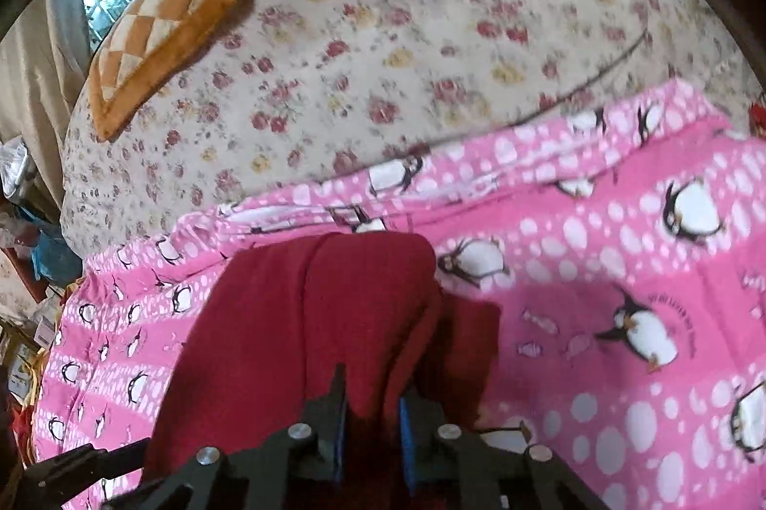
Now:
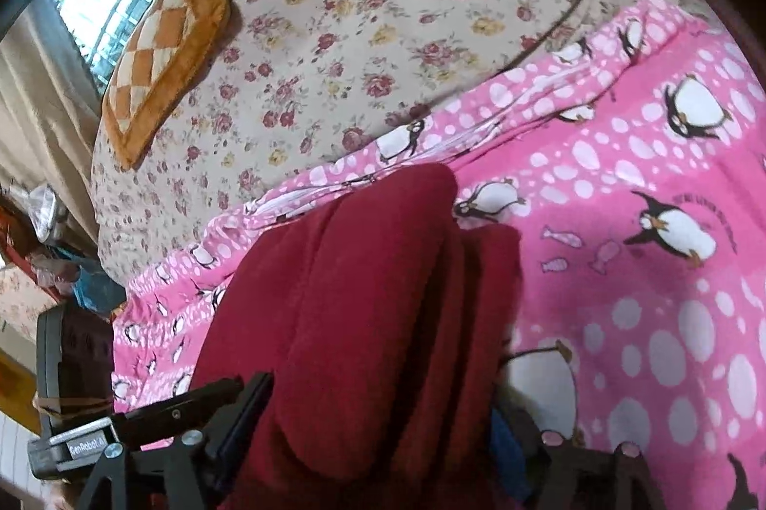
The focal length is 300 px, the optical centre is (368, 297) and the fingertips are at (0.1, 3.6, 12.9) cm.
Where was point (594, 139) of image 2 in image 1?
[587, 219]
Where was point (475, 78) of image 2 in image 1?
[484, 127]
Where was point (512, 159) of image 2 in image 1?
[503, 219]
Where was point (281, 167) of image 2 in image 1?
[264, 175]
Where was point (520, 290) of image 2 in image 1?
[494, 368]
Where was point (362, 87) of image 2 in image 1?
[365, 108]
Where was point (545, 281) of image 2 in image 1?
[518, 363]
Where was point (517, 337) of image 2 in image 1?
[487, 413]
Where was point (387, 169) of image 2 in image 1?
[374, 202]
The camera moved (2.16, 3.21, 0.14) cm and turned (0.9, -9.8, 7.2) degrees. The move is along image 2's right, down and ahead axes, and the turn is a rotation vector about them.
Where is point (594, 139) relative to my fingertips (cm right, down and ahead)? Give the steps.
Match in image 1: (587, 219)
Lens distortion: too large to triangulate
Depth by eye ≈ 13.5 cm
Right of the camera ≈ 15.0 cm
Down from the camera ≈ -10.5 cm
Offset = (right, down, depth) − fingertips = (15.0, -10.5, 13.5) − (0.1, 3.6, 12.9) = (14.9, -14.1, 0.6) cm
If I closed now, would that point be between the fingertips? no
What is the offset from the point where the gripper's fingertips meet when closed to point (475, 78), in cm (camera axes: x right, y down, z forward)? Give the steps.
Match in image 1: (484, 127)
Lens distortion: too large to triangulate
Depth by eye ≈ 18.5 cm
Right of the camera ≈ 8.8 cm
Down from the camera ≈ -18.0 cm
Offset = (right, down, depth) − fingertips = (8.8, -18.0, 18.5) − (0.1, 3.6, 12.9) = (8.7, -21.6, 5.6) cm
If I closed now, would that point be between the fingertips? no
